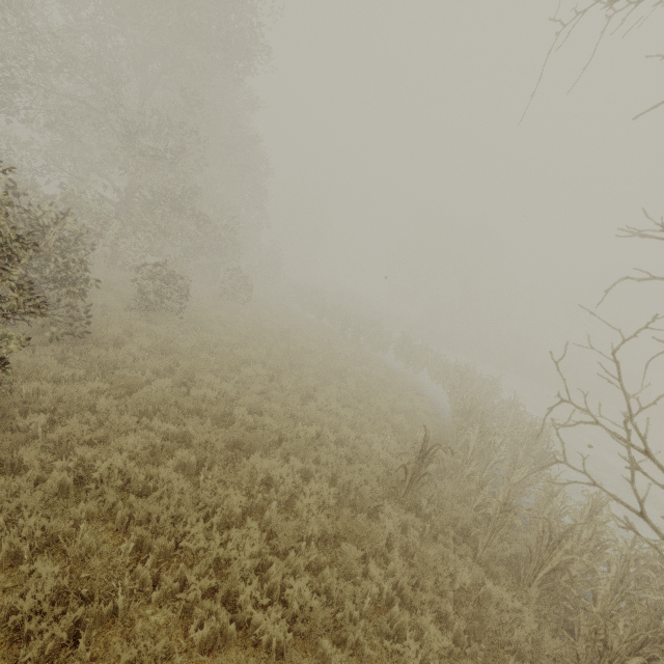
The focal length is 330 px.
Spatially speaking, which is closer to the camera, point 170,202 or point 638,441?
point 170,202

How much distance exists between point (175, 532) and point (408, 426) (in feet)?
25.0

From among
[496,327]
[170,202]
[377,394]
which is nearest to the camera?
[377,394]

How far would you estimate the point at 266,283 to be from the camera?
3444cm

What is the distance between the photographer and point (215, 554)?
4.35 m

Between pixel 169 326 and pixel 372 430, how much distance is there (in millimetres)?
8616

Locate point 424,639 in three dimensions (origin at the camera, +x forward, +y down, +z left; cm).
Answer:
(457, 423, -128)

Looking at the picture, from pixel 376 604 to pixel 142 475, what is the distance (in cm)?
420

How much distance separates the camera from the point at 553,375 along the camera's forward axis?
3306cm

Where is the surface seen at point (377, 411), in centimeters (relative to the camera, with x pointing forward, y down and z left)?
(1112, 266, -151)

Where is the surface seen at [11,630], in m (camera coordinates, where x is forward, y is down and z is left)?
(3.47, 3.12, 3.35)

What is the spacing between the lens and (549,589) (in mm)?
5773

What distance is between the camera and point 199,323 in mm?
15250

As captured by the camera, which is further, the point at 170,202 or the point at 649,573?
the point at 170,202

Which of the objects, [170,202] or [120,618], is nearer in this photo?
[120,618]

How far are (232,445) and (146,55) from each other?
2016 centimetres

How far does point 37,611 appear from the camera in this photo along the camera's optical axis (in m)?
3.41

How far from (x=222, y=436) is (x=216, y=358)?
5.10 metres

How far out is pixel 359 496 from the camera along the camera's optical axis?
683 centimetres

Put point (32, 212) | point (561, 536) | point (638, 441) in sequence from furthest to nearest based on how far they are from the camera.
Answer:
point (638, 441), point (32, 212), point (561, 536)

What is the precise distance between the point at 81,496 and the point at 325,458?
14.7 feet

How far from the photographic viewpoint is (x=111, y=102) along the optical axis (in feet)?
52.5
